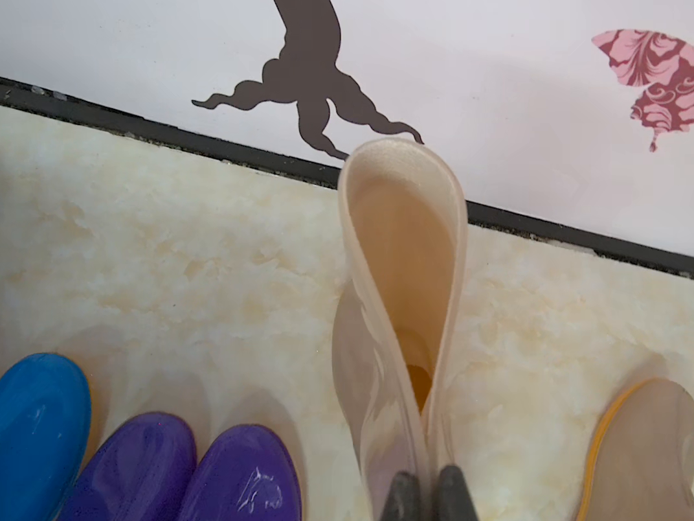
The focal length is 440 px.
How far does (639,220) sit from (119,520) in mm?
550

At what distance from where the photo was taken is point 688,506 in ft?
0.948

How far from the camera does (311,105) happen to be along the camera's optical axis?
46.6 centimetres

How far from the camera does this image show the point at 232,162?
529 millimetres

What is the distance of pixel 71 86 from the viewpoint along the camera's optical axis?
552mm

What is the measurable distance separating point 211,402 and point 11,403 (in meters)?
0.133

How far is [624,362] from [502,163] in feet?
0.771

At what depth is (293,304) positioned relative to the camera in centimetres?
44.8

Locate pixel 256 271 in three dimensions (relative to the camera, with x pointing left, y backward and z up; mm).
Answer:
(85, -462, -9)

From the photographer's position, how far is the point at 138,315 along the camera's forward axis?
0.450 metres

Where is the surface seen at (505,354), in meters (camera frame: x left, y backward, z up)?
(-0.161, -0.420, -0.088)

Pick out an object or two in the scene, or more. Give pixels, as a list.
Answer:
- beige boot [402,252]

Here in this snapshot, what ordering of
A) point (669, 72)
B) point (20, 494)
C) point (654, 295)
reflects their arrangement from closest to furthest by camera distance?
1. point (669, 72)
2. point (20, 494)
3. point (654, 295)

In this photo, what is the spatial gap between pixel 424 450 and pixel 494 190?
1.459 feet

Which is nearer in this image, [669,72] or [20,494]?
[669,72]

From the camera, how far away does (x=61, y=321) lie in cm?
45.0

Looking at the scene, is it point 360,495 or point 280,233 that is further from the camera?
point 280,233

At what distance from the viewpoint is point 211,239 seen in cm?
47.7
